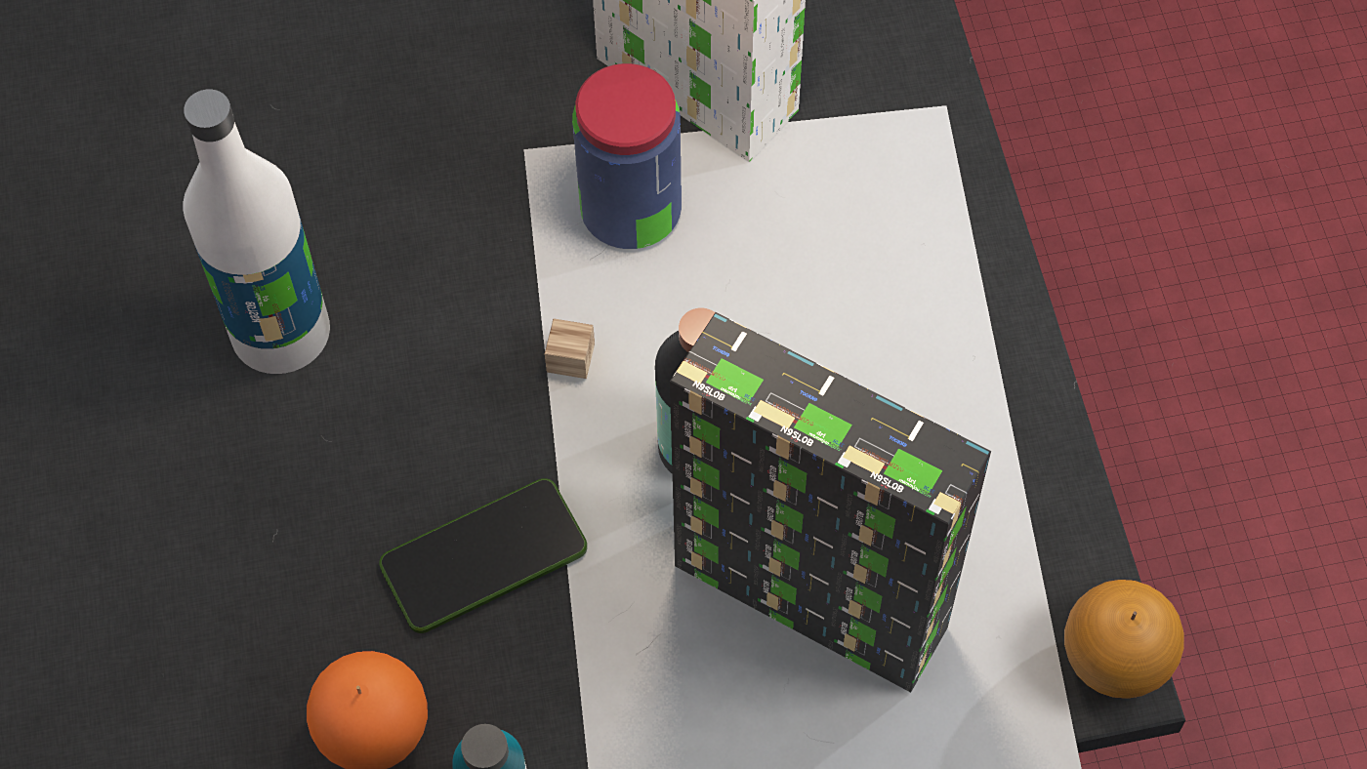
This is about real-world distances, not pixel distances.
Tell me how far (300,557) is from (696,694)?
30.7cm

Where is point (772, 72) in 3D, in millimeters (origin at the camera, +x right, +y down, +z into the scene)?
(68, -237, 1805)

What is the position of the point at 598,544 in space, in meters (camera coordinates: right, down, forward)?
(-0.062, 0.116, 1.730)

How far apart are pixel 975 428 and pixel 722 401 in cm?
37.2

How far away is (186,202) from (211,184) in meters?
0.05

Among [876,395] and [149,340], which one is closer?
[876,395]

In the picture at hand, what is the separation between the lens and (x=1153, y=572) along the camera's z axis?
2576mm

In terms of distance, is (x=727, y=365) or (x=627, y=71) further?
(x=627, y=71)

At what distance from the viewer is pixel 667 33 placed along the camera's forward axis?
1.81 metres

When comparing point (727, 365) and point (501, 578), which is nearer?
point (727, 365)

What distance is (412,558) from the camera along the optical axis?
5.632 feet

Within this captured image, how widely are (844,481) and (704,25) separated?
1.526 ft

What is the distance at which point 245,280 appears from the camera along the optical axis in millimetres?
1671

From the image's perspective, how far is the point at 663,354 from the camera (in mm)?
1644

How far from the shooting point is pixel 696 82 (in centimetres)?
184.0

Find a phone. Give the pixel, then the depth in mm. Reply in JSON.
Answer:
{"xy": [482, 555], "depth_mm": 1717}

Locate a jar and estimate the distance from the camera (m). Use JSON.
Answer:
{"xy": [628, 155], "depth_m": 1.728}

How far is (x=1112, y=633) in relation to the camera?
1.62m

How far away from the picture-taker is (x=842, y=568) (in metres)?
1.56
